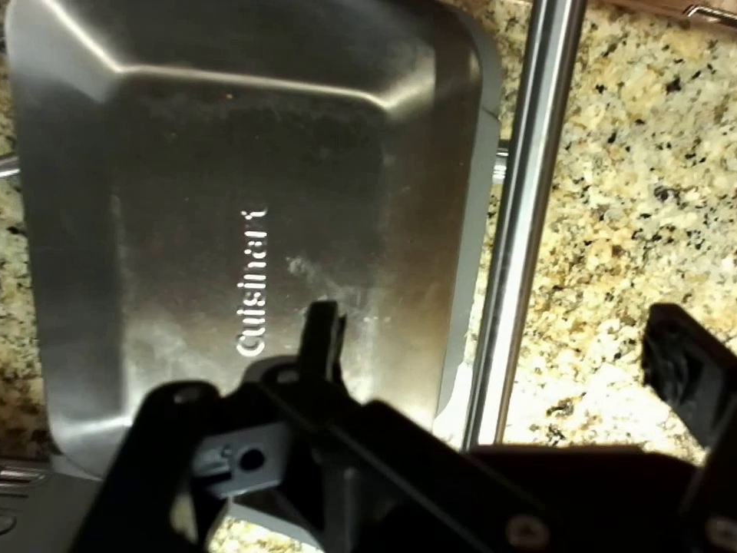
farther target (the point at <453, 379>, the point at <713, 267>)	The point at <713, 267>
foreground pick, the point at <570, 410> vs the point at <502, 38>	The point at <502, 38>
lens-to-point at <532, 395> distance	0.497 m
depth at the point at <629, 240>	0.454 m
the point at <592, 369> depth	0.492 m
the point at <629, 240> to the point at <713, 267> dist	0.082 m
